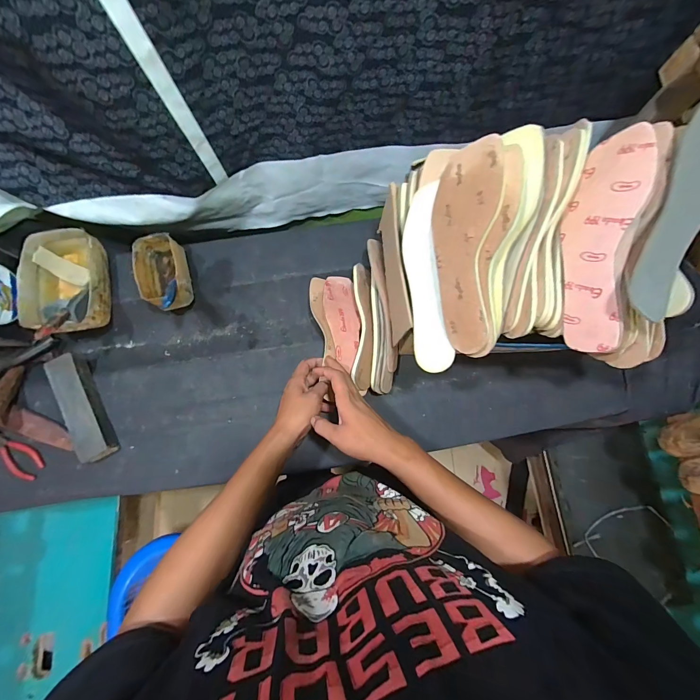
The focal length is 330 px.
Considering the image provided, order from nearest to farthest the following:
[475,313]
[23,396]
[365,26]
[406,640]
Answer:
[406,640] → [475,313] → [365,26] → [23,396]

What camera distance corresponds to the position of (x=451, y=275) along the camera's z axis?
390 mm

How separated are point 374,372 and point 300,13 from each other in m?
0.547

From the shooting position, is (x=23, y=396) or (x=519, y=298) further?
(x=23, y=396)

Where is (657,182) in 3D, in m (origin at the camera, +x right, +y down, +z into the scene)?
(0.303, -0.165, 0.323)

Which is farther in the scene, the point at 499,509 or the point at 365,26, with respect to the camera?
the point at 365,26

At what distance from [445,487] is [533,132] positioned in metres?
0.410

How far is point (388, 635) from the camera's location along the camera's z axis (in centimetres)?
21.1

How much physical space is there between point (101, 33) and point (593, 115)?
873 millimetres

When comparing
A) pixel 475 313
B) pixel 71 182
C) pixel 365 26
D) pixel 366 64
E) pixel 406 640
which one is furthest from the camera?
pixel 71 182

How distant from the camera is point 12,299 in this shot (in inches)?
22.90

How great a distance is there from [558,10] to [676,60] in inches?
7.87

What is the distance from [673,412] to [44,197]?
4.280 feet

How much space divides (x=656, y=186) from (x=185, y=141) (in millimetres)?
703

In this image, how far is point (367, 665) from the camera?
0.199m

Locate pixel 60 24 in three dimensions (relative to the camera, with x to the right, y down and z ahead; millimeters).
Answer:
(-362, -406, 409)

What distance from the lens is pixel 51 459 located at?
1.926 feet

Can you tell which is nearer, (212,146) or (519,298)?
(519,298)

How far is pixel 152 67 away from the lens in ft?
1.573

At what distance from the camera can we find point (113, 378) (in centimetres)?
62.0

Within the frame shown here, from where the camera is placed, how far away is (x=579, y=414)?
59.5cm

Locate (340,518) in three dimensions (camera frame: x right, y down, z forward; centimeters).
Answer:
(-1.0, 18.0, 35.1)

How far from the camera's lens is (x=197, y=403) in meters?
0.599
